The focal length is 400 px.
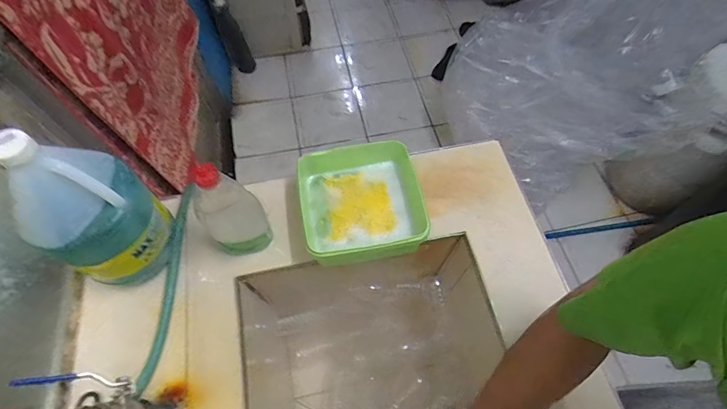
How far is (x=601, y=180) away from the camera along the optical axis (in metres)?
1.450

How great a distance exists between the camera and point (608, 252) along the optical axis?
1.655 meters

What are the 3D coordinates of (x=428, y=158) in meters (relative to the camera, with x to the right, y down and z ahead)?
(0.122, -0.087, 0.748)

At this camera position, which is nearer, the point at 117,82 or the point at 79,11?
the point at 79,11

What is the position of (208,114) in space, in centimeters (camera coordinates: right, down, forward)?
(-70.9, -41.2, 181.6)

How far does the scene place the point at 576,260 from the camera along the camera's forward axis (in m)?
1.663

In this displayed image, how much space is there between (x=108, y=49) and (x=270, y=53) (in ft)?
4.798

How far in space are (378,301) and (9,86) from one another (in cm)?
71.4

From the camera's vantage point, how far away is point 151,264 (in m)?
0.608

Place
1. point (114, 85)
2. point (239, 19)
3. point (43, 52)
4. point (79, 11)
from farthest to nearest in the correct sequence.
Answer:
point (239, 19) → point (114, 85) → point (79, 11) → point (43, 52)

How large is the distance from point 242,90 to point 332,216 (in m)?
1.838

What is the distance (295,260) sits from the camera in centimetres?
67.7

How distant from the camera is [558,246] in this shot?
1.674 metres

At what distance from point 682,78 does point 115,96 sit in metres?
1.622

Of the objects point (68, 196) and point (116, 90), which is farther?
point (116, 90)

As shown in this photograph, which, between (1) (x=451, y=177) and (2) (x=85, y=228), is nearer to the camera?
(2) (x=85, y=228)

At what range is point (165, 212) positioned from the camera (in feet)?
2.077

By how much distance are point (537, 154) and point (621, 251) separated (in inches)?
26.06

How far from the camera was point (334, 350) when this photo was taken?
2.975 ft

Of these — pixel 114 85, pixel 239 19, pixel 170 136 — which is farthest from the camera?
pixel 239 19

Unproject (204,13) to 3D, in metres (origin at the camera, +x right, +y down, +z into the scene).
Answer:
(-0.769, -0.927, 1.925)

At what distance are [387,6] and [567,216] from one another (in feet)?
5.894

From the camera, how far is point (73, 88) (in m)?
0.667
